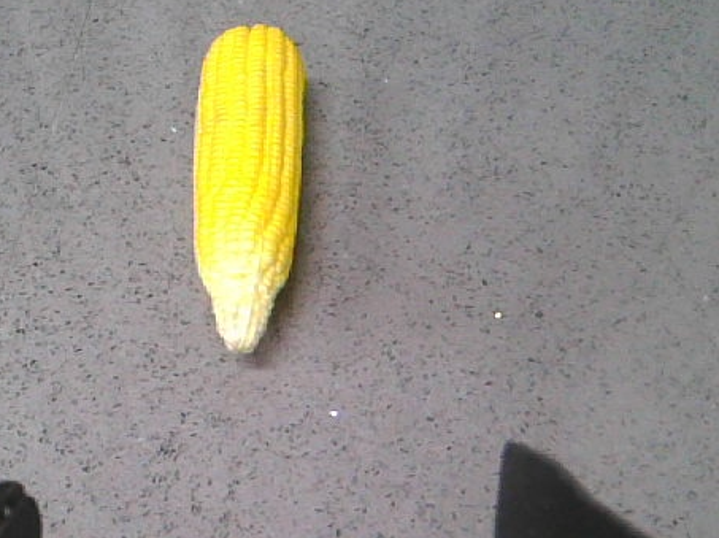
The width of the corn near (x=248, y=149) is 0.05 m.
